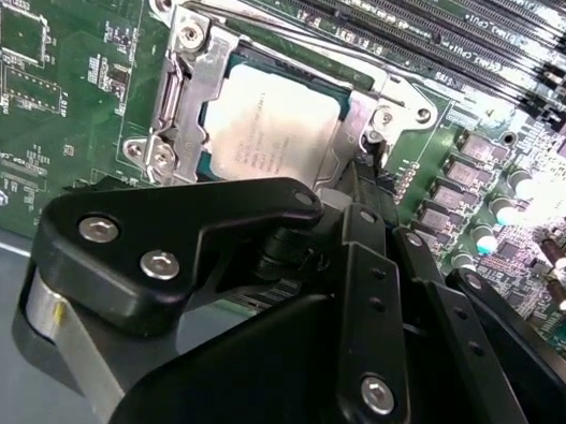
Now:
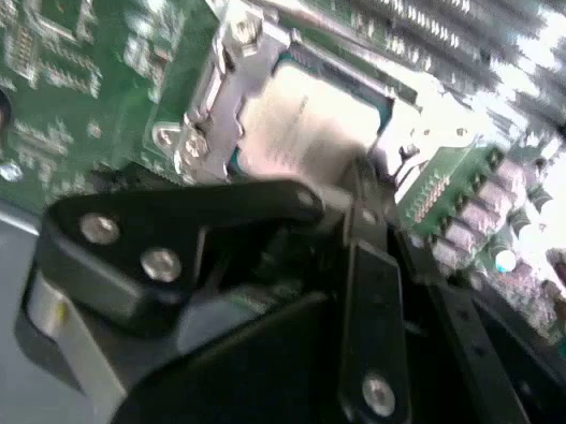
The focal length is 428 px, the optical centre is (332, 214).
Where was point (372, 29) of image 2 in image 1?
[318, 20]
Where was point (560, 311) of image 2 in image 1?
[553, 291]
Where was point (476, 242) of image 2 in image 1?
[455, 224]
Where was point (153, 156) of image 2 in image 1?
[126, 168]
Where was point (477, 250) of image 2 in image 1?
[458, 233]
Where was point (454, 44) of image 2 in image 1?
[402, 25]
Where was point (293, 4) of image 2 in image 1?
[238, 4]
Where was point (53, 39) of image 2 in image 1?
[18, 64]
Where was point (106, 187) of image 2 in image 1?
hidden
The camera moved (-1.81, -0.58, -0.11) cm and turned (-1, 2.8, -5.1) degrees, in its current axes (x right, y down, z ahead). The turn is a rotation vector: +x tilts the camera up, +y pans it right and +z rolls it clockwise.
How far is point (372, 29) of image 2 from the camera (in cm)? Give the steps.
In image 1: (318, 20)
Lens distortion: small
With the camera's turn undone = (318, 20) rotated by (1, -2.8, 5.1) degrees = (315, 9)
Parallax in x = 315 − 372 = -57 px
Pixels from centre = 315 − 332 = -17 px
Depth = (focal length × move right − pixels from centre × move ahead) / parallax = (428 × (-1.81) − (-17) × (-0.11)) / (-57) = (-774.68 − 1.87) / (-57) = -776.55 / (-57) = 13.6 cm
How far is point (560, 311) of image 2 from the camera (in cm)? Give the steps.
In image 1: (553, 291)
Lens distortion: small
With the camera's turn undone = (553, 291) rotated by (1, -2.8, 5.1) degrees = (519, 300)
Parallax in x = 519 − 560 = -41 px
Pixels from centre = 519 − 332 = 187 px
Depth = (focal length × move right − pixels from centre × move ahead) / parallax = (428 × (-1.81) − 187 × (-0.11)) / (-41) = (-774.68 − (-20.57)) / (-41) = -754.11 / (-41) = 18.4 cm
